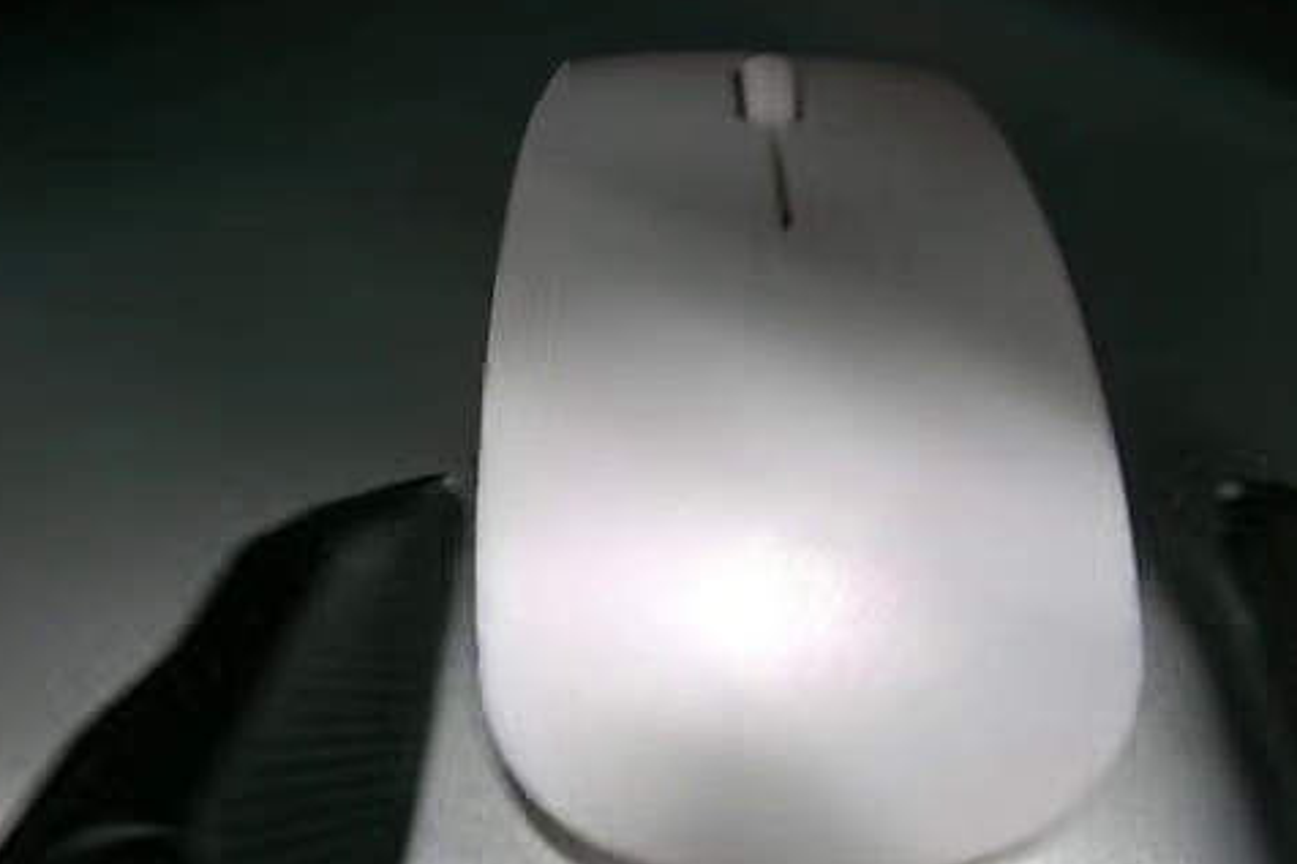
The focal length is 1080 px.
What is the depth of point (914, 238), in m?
0.108
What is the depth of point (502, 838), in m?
0.088
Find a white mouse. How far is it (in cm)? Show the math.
Pixel: (807, 576)
Endpoints: (480, 468), (1118, 468)
Size in the image = 1118 - 480 = 638 px
Physical size: about 5.4 cm
Distance from the camera = focal length * physical size / size in the image = 1080 * 5.4 / 638 = 9.1 cm
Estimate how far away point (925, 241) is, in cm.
10.8
